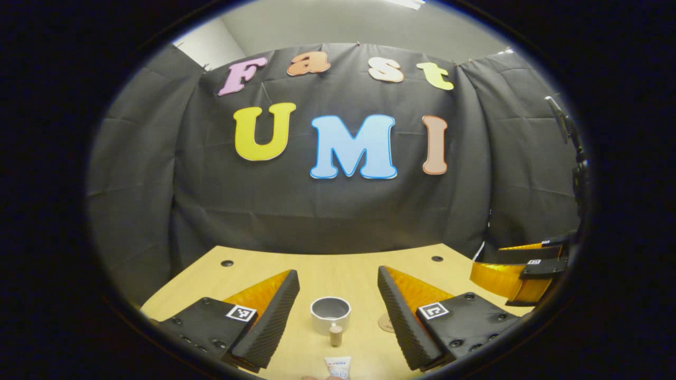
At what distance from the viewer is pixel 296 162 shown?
62.1cm

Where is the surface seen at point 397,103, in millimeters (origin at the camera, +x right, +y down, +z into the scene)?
(256, -440, 588)

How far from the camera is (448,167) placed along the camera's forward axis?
25.54 inches

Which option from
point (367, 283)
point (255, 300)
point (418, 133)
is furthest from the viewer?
point (418, 133)

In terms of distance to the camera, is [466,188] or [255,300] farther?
[466,188]

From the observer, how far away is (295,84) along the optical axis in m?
0.566

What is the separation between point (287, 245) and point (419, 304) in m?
0.649

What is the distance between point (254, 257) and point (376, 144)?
69.5 cm

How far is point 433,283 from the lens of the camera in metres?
0.414

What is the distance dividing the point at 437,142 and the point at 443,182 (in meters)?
0.207

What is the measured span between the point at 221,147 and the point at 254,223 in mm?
416

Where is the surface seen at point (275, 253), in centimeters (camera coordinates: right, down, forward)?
(-25.7, 28.0, 63.9)

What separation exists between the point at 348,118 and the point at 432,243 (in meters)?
0.731

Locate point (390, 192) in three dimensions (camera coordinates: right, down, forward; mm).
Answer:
(208, -6, 641)

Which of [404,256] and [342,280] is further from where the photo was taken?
[404,256]

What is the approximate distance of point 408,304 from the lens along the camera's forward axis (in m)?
0.073

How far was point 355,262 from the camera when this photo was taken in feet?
1.980

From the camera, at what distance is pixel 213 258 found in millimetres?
487

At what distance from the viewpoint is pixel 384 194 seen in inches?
25.28

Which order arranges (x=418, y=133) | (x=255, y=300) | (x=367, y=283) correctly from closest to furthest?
(x=255, y=300) < (x=367, y=283) < (x=418, y=133)

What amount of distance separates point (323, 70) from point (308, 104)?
214mm

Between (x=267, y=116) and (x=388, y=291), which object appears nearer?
(x=388, y=291)

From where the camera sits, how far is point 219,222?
0.624 m
